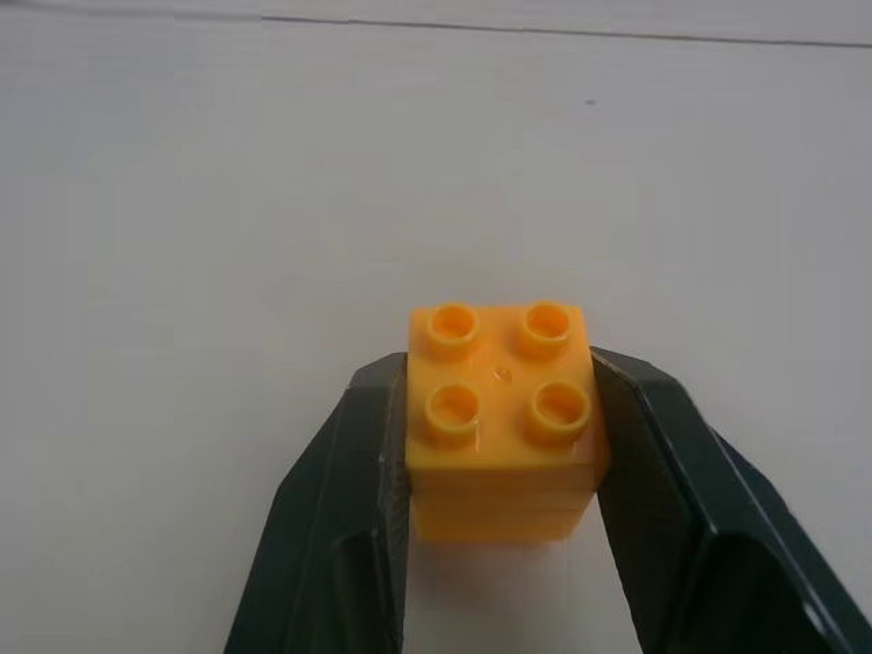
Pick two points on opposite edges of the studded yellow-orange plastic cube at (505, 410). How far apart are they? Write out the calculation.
Real size ≈ 4.2 cm
Opposite edges: (504, 307), (508, 543)
Size in the image = √((508 − 504)² + (543 − 307)²) = 236 px
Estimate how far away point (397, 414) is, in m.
0.077
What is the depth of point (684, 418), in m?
0.067
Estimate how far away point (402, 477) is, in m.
0.076
